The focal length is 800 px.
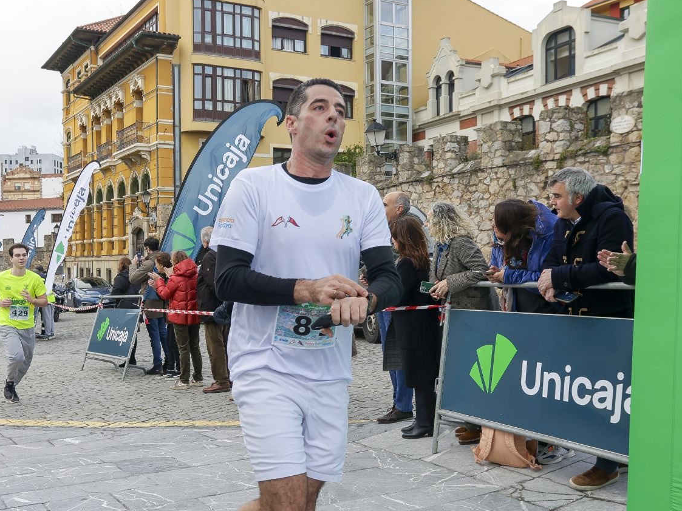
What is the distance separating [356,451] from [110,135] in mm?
42677

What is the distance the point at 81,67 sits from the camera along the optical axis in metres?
50.0

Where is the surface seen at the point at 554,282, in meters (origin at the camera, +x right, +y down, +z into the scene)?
(1.26, 0.16, 4.82)

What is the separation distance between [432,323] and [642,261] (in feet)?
11.0

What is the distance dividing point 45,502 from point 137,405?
4190 mm

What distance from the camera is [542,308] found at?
595cm

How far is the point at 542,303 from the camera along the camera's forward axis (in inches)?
235

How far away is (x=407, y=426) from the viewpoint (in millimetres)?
6720

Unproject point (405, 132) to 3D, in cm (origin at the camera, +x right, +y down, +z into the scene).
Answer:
(321, -618, 4088)

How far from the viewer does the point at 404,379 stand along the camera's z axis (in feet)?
22.3

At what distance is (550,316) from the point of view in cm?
488

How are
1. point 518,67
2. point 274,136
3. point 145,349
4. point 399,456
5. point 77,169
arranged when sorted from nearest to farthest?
point 399,456 < point 145,349 < point 518,67 < point 274,136 < point 77,169

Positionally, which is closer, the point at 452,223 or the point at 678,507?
the point at 678,507

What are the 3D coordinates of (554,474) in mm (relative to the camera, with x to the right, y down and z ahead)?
(1351, 1397, 5158)

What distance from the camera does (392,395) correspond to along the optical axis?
9241 millimetres

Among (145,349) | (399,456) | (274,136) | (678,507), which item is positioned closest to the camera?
(678,507)

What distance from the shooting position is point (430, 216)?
661 cm

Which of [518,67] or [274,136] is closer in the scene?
[518,67]

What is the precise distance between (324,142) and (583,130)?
535 inches

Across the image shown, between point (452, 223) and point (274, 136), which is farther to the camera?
point (274, 136)

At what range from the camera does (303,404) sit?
2633 millimetres

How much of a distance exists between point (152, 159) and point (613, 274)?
36.6 meters

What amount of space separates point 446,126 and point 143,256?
24.5 metres
